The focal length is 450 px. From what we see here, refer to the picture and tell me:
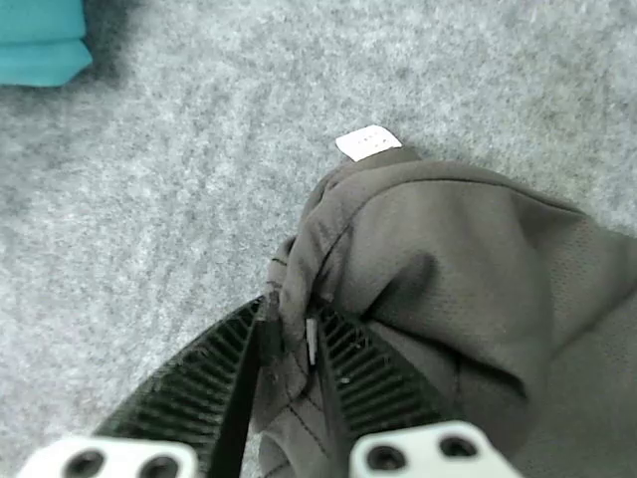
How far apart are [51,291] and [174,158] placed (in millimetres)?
58

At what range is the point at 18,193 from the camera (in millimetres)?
143

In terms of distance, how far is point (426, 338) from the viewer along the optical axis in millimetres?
127

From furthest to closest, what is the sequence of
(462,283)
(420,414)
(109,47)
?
1. (109,47)
2. (462,283)
3. (420,414)

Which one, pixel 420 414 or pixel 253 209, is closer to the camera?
pixel 420 414

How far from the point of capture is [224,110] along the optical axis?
142 millimetres

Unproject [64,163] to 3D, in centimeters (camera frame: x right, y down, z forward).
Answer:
(-7.6, -2.2, 14.2)

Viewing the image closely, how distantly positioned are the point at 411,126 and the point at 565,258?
5.9 cm

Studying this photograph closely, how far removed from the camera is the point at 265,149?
0.142m

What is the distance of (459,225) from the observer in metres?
0.119

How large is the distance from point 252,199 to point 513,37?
0.314 feet

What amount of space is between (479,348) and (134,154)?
11.6 centimetres

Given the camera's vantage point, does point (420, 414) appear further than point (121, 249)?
No

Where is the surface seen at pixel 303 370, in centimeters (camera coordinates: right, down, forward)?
(-0.1, 3.8, 12.5)

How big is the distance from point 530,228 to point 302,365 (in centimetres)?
7.6

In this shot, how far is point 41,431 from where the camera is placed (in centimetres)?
14.8

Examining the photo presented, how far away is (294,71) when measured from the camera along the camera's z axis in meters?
0.141

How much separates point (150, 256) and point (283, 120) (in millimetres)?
60

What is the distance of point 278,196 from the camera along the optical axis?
14.3cm

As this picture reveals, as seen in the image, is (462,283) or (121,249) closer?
(462,283)

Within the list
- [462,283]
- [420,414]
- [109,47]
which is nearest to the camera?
[420,414]

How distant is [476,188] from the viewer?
0.122m

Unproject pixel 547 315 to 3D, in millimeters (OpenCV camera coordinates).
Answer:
(68, 23, 128)
